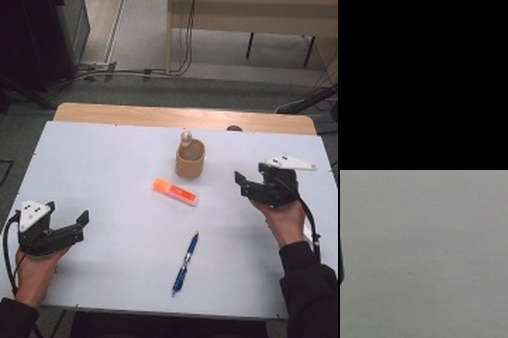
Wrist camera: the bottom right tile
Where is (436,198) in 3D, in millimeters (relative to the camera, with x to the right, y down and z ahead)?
(8, -37, 214)

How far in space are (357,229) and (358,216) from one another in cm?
1.1

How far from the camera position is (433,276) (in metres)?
0.176

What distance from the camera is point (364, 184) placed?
217mm

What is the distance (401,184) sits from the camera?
0.219 metres

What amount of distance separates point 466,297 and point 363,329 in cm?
5.2

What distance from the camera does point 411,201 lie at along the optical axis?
210 mm

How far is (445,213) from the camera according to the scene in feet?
0.676

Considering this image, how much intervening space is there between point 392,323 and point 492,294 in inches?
2.08

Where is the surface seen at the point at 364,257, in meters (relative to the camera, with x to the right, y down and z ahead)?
(-0.031, 0.001, 0.181)

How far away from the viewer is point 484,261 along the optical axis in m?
0.184

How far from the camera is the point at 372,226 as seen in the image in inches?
7.66

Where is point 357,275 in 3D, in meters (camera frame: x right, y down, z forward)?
(-0.034, 0.010, 0.174)

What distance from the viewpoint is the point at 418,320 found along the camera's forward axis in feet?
0.525

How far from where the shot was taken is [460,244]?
0.625ft
